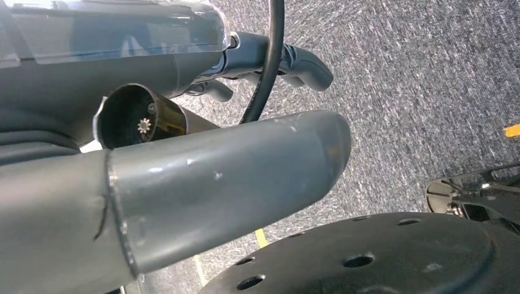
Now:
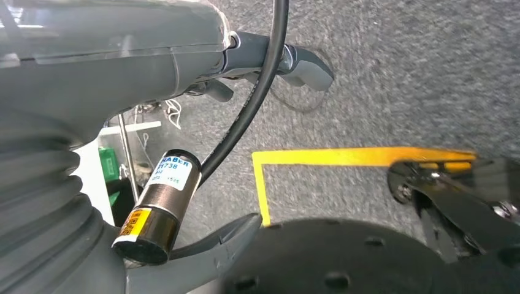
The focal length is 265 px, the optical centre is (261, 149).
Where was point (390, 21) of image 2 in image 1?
[356, 65]
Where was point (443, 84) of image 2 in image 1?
[416, 110]
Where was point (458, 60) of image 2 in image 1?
[423, 88]
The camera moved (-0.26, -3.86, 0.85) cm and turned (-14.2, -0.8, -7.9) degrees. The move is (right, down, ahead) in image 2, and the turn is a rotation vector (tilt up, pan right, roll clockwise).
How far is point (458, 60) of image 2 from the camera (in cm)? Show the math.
Match in image 1: (423, 88)
Lens distortion: small
With the camera's turn undone = (423, 88) rotated by (14.2, 0.8, 7.9) degrees = (454, 39)
Parallax in y = 39 − 60 = -21 px
Pixels from centre = 39 − 149 = -110 px
Depth = (focal length × move down − pixels from centre × move ahead) ÷ parallax = (265 × (-3.86) − (-110) × 0.85) ÷ (-21) = (-1022.9 − (-93.5)) ÷ (-21) = -929.4 ÷ (-21) = 44.3 cm
